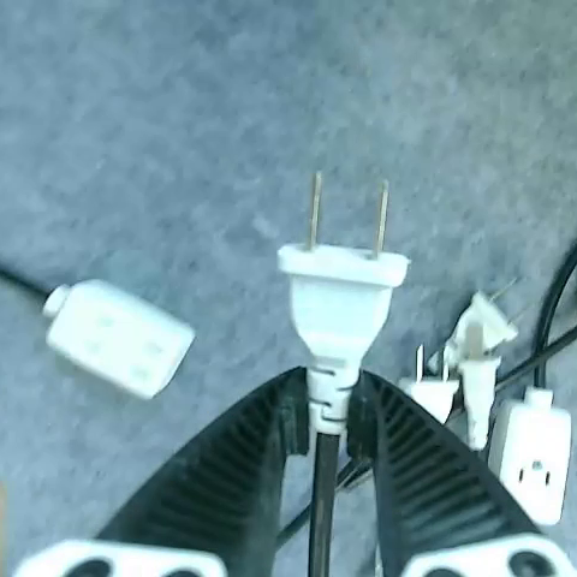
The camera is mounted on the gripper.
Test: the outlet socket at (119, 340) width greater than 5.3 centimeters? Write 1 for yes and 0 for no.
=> 0
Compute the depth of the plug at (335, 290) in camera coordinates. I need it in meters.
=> 0.116 meters, roughly.
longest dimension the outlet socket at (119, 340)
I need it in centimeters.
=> close to 6.2 centimeters
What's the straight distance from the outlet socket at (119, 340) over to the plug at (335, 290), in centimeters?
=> Straight line: 15.8 centimeters.
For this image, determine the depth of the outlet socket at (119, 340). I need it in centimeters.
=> Looks like 23.5 centimeters.
